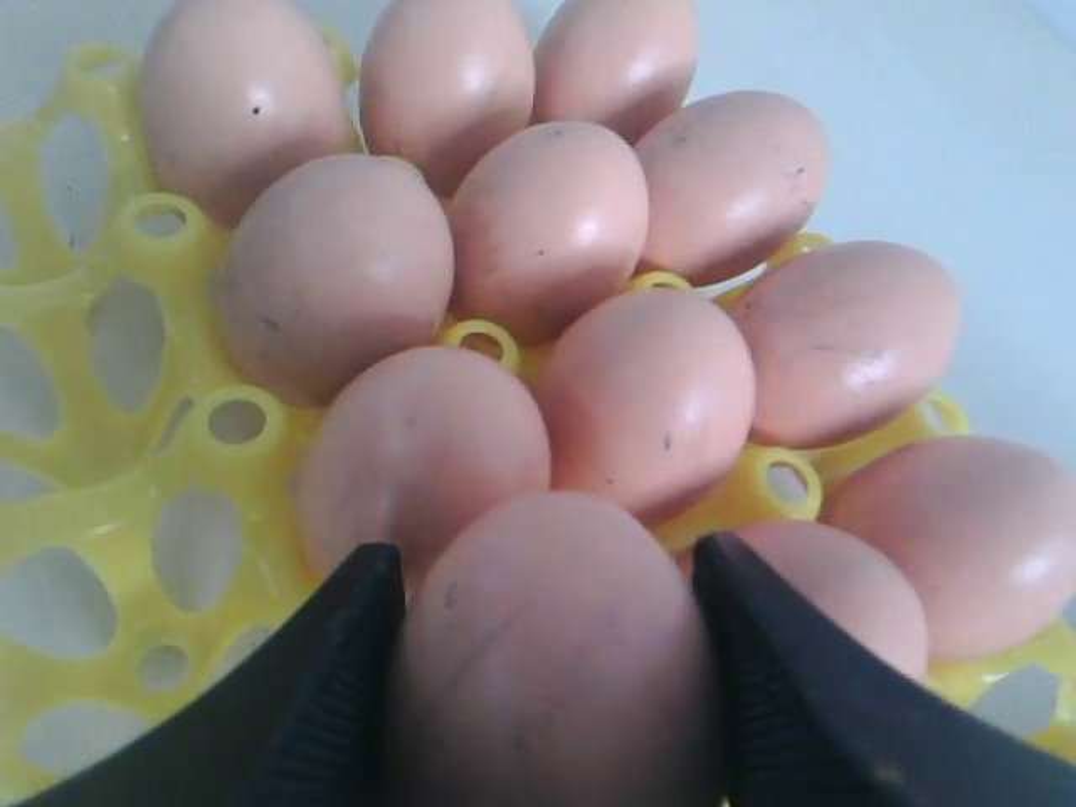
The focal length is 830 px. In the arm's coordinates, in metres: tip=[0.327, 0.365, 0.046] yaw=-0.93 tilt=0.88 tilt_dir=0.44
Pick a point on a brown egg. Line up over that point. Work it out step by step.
Brown egg: at (972, 513)
Where the gripper would land: (545, 603)
Error right in the picture ≈ 0.083 m
Error up in the picture ≈ 0.024 m
Picture right, in the arm's axes = (cos(yaw), sin(yaw)) = (cos(-0.93), sin(-0.93)) = (0.598, -0.802)
Picture up, in the arm's axes = (-sin(yaw), cos(yaw)) = (0.802, 0.598)
Move = error right × picture right + error up × picture up = 0.083 × (0.598, -0.802) + 0.024 × (0.802, 0.598) = (0.069, -0.052) m
Goal = tip + move = (0.327, 0.365) + (0.069, -0.052) = (0.396, 0.313) m
Distance to move = √(0.069² + (-0.052)²) = 0.086 m
Lined up to begin with (within 0.02 m)? 0.086 ≥ 0.02, so no
